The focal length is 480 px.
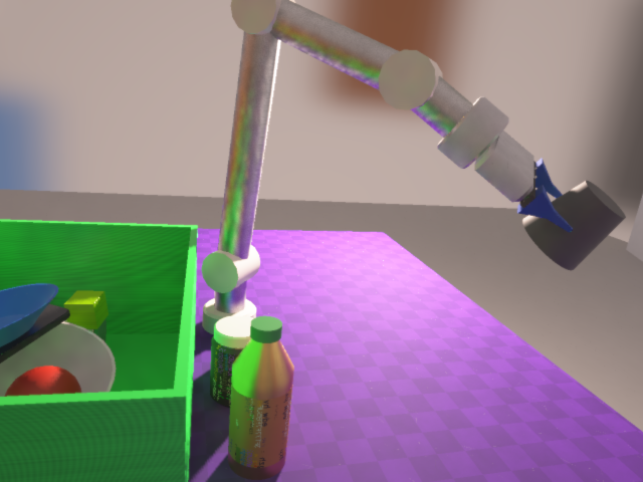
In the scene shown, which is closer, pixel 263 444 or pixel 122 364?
pixel 263 444

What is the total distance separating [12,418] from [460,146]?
46.5 cm

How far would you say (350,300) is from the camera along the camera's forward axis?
89.9 centimetres

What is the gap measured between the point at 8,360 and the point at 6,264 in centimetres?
17.3

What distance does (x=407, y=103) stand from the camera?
1.721 ft

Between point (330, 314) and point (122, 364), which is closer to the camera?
point (122, 364)

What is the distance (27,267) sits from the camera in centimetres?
63.5

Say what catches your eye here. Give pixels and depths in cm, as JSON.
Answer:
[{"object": "block", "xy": [87, 308], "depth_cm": 56.2}, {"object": "cup", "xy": [584, 221], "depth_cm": 51.2}, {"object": "bottle", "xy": [260, 403], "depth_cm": 43.8}]

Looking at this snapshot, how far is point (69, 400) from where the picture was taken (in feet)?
0.959

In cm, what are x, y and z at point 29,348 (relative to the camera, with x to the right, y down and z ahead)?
(-32.3, 12.0, 52.3)

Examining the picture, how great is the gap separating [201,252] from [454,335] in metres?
0.579

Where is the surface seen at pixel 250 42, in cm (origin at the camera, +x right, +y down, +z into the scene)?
(-9.0, -25.2, 60.3)

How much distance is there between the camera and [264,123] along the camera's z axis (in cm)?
64.4

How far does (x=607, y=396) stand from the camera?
2103 millimetres

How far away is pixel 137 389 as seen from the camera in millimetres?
575

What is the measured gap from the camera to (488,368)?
71.4 cm

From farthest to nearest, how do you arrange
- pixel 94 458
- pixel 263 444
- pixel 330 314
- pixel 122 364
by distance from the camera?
1. pixel 330 314
2. pixel 122 364
3. pixel 263 444
4. pixel 94 458

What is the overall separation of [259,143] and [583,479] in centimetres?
54.9
